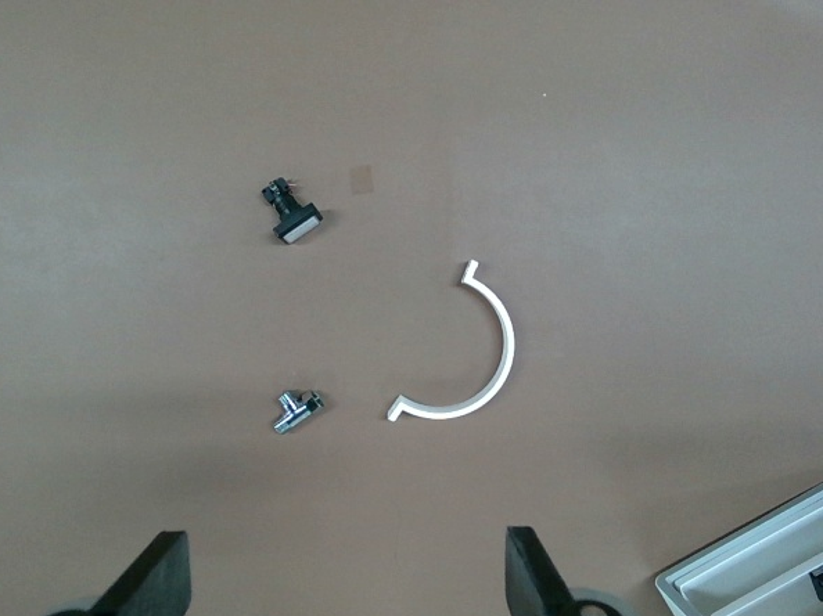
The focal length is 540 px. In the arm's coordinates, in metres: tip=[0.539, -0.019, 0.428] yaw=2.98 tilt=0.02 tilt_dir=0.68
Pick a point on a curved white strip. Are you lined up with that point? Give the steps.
Curved white strip: at (402, 404)
Going straight down, the gripper lands at: (380, 354)
Offset right in the picture: about 0.023 m
Offset up in the picture: about -0.053 m
Picture right, in the arm's axes = (cos(yaw), sin(yaw)) = (cos(2.98), sin(2.98)) = (-0.987, 0.161)
Picture up, in the arm's axes = (-sin(yaw), cos(yaw)) = (-0.161, -0.987)
Move = offset right * picture right + offset up * picture up = 0.023 * (-0.987, 0.161) + (-0.053) * (-0.161, -0.987) = (-0.014, 0.056) m
Goal = tip + move = (0.539, -0.019) + (-0.014, 0.056) = (0.525, 0.037) m
Length of the move = sqrt((-0.014)^2 + 0.056^2) = 0.058 m
Lined up (within 0.02 m)? 0.058 >= 0.02, so no
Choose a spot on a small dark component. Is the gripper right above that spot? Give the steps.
Small dark component: at (298, 218)
Going straight down, the gripper lands at: (380, 354)
Offset right in the picture: about -0.083 m
Offset up in the picture: about 0.148 m
Picture right, in the arm's axes = (cos(yaw), sin(yaw)) = (cos(2.98), sin(2.98)) = (-0.987, 0.161)
Picture up, in the arm's axes = (-sin(yaw), cos(yaw)) = (-0.161, -0.987)
Move = offset right * picture right + offset up * picture up = -0.083 * (-0.987, 0.161) + 0.148 * (-0.161, -0.987) = (0.058, -0.159) m
Goal = tip + move = (0.539, -0.019) + (0.058, -0.159) = (0.597, -0.178) m
Length of the move = sqrt(0.058^2 + (-0.159)^2) = 0.169 m
Lined up (within 0.02 m)? 0.169 >= 0.02, so no
